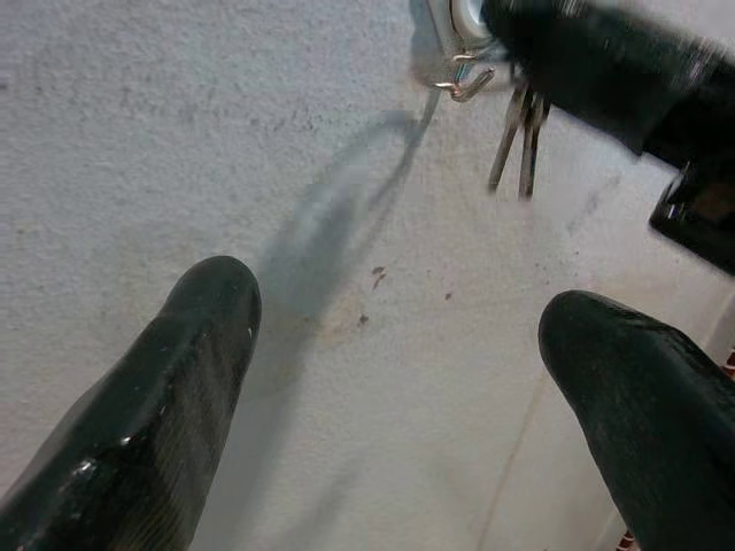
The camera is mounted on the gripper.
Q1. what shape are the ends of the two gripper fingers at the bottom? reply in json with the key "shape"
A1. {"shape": "rounded"}

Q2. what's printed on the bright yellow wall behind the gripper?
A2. the wall is actually whitish grey, and it just has a few marks and stains on it.

Q3. Depth to point (520, 279), please.
A3. 28.3 cm.

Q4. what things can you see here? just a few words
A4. wall, metal hook, hanging keys, dark gripper fingers

